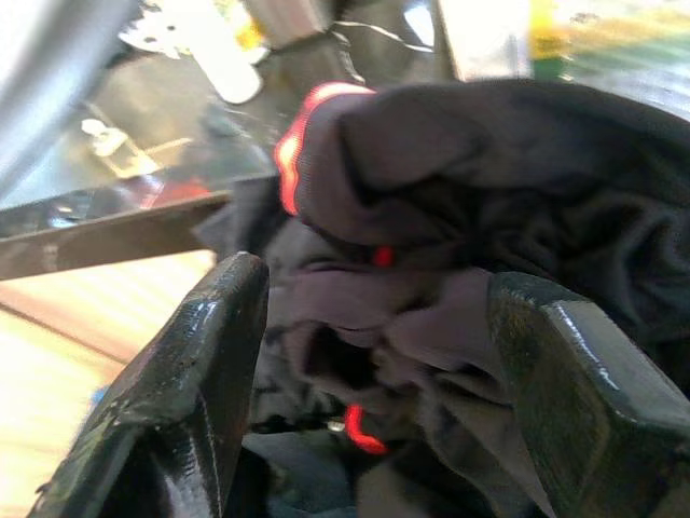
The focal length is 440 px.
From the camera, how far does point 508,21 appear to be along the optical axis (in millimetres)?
171

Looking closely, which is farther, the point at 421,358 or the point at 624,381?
the point at 421,358

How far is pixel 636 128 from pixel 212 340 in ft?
0.449

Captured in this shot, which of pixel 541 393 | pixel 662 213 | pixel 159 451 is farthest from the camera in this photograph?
pixel 662 213

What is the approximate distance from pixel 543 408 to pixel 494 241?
10.4 centimetres

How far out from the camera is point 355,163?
6.32 inches

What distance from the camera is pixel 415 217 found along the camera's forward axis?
0.569 ft

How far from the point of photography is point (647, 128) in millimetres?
132

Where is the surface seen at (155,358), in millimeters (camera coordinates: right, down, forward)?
(-28, 15, 64)

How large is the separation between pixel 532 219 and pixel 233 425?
0.434 ft

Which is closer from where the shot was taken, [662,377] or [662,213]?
[662,377]

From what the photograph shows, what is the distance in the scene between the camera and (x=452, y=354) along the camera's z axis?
141mm

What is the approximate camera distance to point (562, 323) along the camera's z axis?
0.234ft

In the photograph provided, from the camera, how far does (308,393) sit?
24.9 centimetres

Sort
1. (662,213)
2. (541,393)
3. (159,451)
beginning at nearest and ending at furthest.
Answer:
(159,451), (541,393), (662,213)

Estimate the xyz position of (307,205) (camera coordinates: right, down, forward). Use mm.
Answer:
(-16, -20, 172)

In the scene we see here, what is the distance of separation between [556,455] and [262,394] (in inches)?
8.28

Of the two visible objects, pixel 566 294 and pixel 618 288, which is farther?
pixel 618 288

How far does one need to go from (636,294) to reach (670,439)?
0.387ft

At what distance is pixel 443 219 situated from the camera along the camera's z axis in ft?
0.573

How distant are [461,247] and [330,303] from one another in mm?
58

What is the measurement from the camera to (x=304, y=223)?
0.620ft

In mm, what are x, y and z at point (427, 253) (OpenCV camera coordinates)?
(31, -1, 175)
